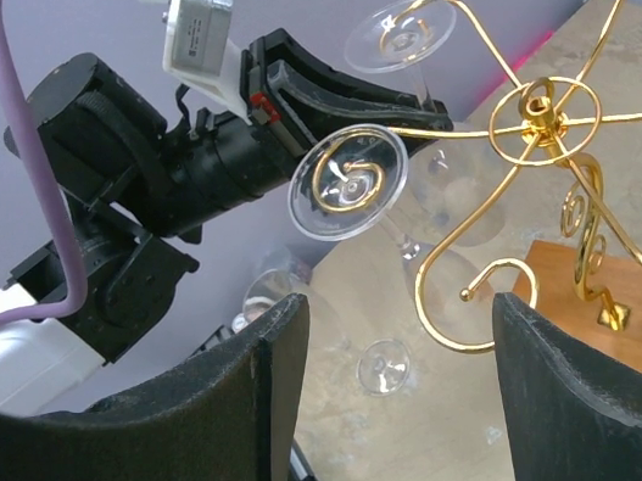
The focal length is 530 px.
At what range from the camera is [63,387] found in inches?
13.19

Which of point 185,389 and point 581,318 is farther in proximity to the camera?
point 581,318

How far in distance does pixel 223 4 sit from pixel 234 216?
17.23 inches

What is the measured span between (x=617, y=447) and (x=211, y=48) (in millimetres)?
262

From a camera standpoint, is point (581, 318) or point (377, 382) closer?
point (581, 318)

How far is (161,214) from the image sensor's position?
35.8 centimetres

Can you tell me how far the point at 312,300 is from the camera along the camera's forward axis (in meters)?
0.72

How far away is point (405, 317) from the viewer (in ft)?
2.04

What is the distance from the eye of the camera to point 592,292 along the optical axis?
397 millimetres

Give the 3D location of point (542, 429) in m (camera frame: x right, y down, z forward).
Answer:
(0.040, 0.034, 0.090)

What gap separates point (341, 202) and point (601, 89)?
51.1cm

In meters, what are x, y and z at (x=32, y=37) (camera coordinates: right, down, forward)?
(-0.244, -0.174, 0.498)

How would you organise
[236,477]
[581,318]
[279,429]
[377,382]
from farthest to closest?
1. [377,382]
2. [581,318]
3. [279,429]
4. [236,477]

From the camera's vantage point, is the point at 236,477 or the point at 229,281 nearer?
the point at 236,477

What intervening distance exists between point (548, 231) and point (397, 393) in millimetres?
249

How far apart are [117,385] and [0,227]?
28.0 cm

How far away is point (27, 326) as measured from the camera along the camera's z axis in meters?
0.32

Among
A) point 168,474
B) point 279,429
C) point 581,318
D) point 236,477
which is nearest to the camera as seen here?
point 168,474

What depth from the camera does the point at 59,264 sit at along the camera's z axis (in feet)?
1.11

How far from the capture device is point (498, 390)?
0.52 m

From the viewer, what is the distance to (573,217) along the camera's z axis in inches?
12.84

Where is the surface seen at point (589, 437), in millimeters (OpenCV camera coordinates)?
(37, 27, 67)

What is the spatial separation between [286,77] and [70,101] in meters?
0.11
